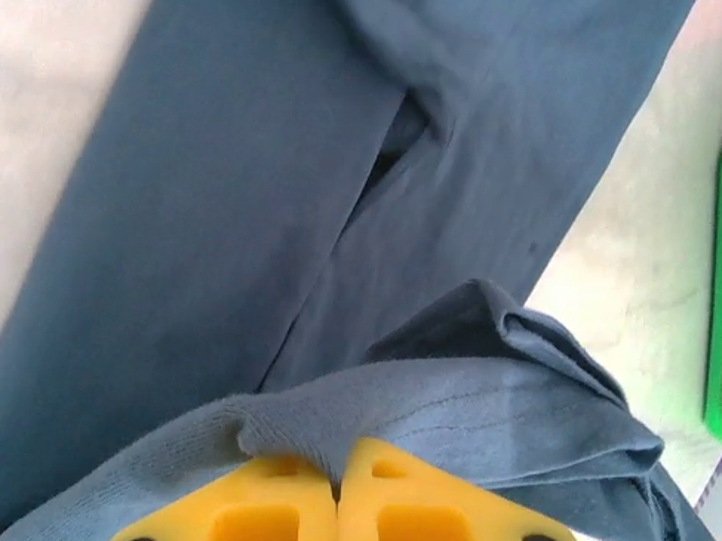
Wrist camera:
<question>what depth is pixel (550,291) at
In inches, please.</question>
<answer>13.0 inches.</answer>
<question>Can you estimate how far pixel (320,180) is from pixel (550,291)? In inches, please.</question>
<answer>6.7 inches.</answer>
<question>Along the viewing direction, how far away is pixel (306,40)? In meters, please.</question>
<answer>0.195 meters.</answer>
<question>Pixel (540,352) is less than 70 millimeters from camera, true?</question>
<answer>No.</answer>
